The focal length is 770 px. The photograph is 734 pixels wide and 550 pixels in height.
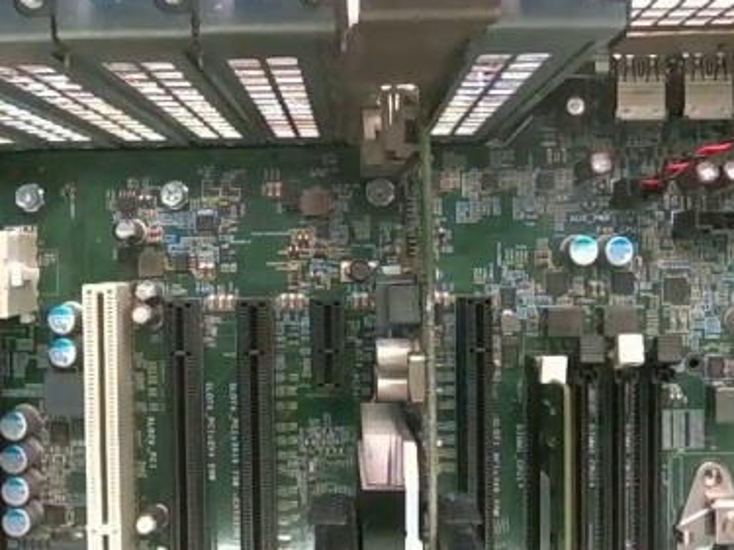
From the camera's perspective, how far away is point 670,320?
21.8 centimetres

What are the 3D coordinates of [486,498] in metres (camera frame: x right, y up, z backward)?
(0.032, -0.061, -0.211)

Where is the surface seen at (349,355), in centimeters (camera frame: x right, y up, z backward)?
(-0.5, -2.2, -21.6)

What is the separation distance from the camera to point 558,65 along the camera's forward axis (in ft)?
0.435

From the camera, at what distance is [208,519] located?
21.5 cm

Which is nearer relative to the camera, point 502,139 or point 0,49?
point 0,49

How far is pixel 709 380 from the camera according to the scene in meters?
0.218

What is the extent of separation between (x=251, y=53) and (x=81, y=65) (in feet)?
0.093

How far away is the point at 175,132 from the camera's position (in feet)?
0.631

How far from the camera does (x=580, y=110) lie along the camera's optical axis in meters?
0.207

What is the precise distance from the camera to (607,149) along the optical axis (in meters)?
0.215

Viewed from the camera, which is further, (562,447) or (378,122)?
(562,447)

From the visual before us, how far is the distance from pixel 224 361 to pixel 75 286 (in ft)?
0.154

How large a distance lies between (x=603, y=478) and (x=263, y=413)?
0.316ft

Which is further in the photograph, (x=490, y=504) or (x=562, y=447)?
(x=490, y=504)

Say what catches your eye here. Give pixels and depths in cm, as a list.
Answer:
- gpu (386, 545): 13.7 cm
- motherboard (286, 228): 21.6 cm

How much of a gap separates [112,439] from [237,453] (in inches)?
1.35

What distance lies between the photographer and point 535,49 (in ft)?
0.399
